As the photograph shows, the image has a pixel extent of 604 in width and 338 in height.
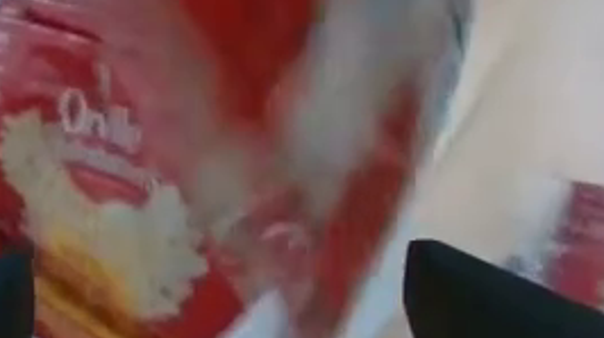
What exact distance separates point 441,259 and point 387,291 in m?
0.206

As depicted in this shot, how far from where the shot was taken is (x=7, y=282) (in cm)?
8.6

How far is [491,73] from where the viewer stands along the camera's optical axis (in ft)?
1.372

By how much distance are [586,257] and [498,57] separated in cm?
16.2

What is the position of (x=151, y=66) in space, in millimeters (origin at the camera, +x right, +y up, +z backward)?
(-26, 18, -124)

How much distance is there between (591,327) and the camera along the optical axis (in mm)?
84

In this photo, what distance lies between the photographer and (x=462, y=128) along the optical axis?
1.270 ft

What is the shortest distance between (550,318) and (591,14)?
39.8 centimetres

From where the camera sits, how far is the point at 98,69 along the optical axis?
127 mm

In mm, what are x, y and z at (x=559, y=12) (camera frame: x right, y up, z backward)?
(143, 90, -453)

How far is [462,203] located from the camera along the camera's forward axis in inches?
13.71

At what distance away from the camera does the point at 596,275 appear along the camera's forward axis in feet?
0.952

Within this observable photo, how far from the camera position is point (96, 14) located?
124 millimetres

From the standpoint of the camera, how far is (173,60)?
123 millimetres

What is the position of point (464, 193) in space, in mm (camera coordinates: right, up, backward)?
(70, -11, -353)

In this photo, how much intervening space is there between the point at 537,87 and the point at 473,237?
11.1 centimetres
